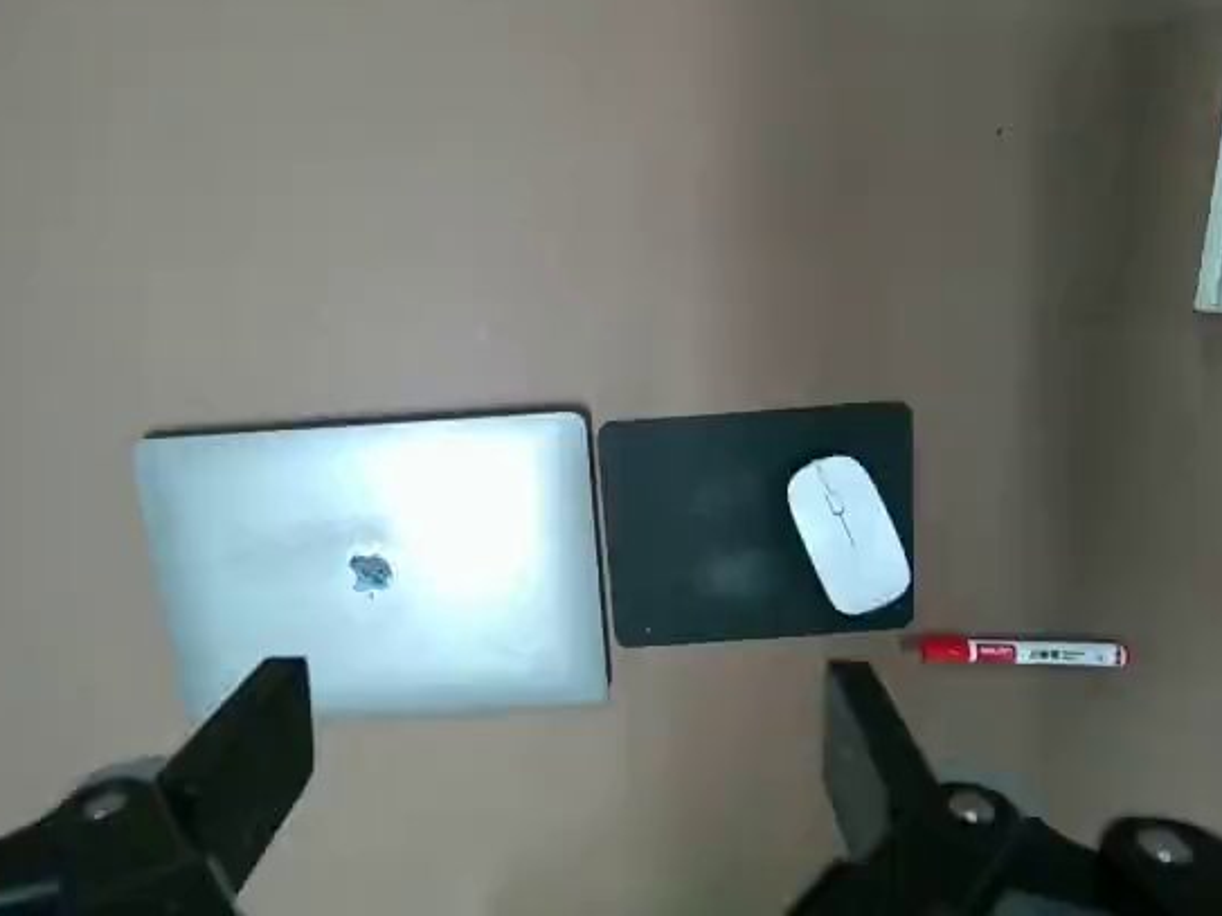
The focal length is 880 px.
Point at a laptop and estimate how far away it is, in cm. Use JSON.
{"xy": [415, 557], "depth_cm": 59.3}
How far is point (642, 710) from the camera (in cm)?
62.4
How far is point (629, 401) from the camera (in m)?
0.578
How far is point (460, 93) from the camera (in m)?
0.540
